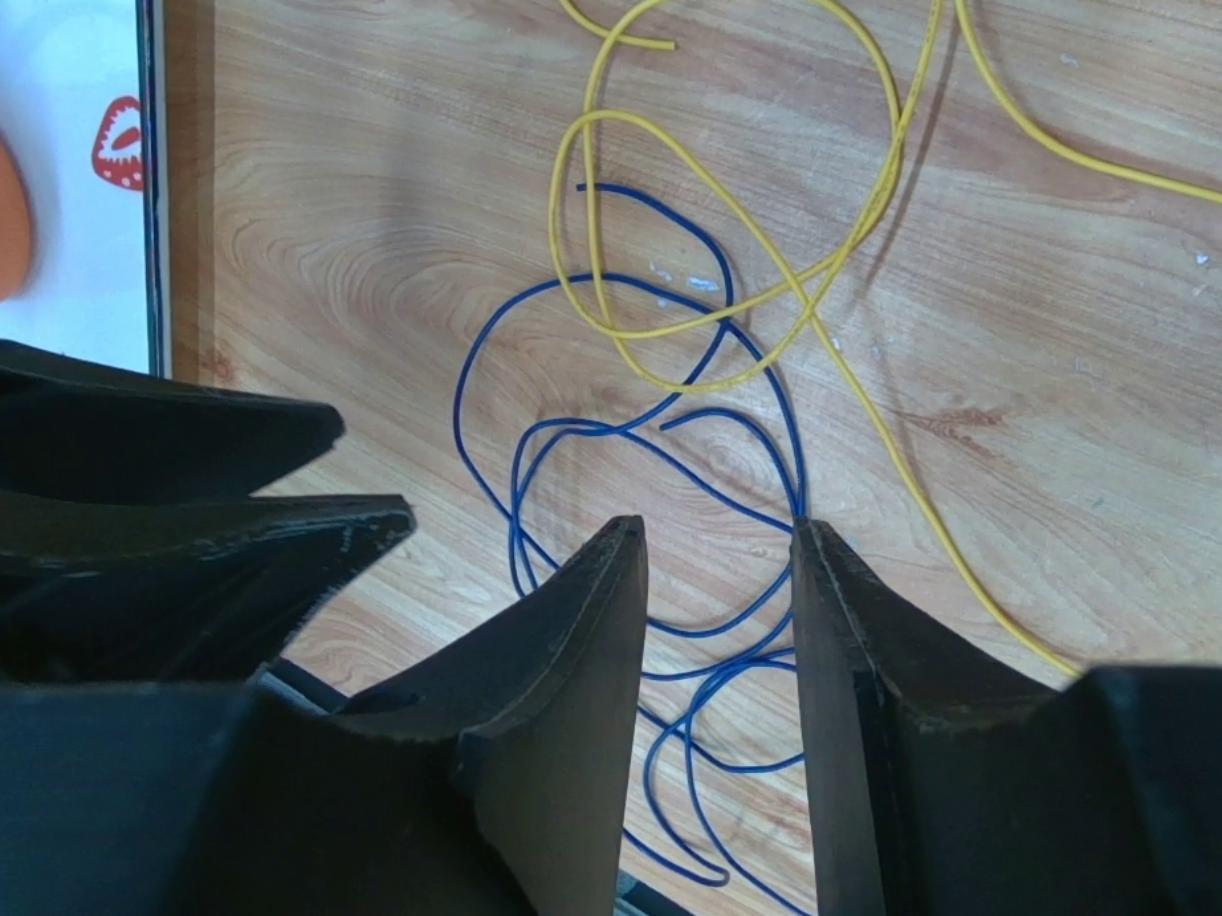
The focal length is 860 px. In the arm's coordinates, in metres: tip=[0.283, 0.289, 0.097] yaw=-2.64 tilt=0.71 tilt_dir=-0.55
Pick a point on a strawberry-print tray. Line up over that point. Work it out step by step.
Strawberry-print tray: at (36, 39)
Spot straight below the gripper: (840, 424)
Error right in the image ≈ -0.286 m
Error up in the image ≈ 0.111 m
Image right, in the arm's axes = (cos(yaw), sin(yaw)) = (cos(-2.64), sin(-2.64)) = (-0.877, -0.481)
Image up, in the arm's axes = (-sin(yaw), cos(yaw)) = (0.481, -0.877)
Move = error right × image right + error up × image up = -0.286 × (-0.877, -0.481) + 0.111 × (0.481, -0.877) = (0.304, 0.040) m
Goal = tip + move = (0.283, 0.289) + (0.304, 0.040) = (0.587, 0.329) m
Distance to move = √(0.304² + 0.040²) = 0.307 m
Already lined up (within 0.02 m)? 0.307 ≥ 0.02, so no
